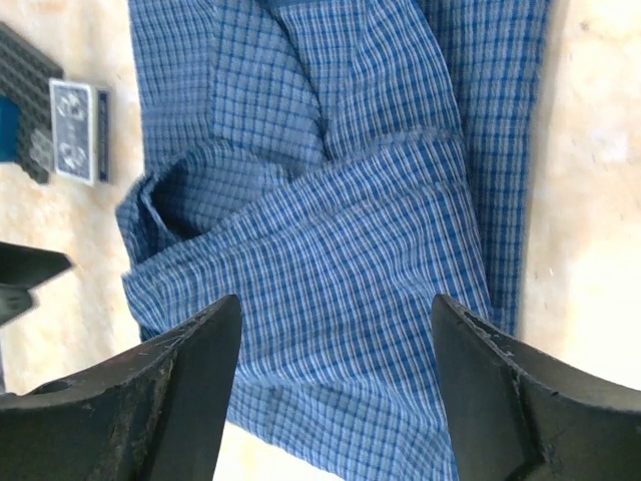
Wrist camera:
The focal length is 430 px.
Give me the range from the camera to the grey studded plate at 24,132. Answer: ~18.8 inches
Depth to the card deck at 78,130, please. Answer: ~16.2 inches
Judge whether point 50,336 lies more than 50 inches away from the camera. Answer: Nope
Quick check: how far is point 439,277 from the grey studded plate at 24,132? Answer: ~18.8 inches
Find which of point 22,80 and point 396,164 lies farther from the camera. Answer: Point 22,80
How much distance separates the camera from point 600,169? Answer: ~8.0 inches
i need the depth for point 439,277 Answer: ~8.4 inches
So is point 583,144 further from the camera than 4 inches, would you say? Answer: Yep
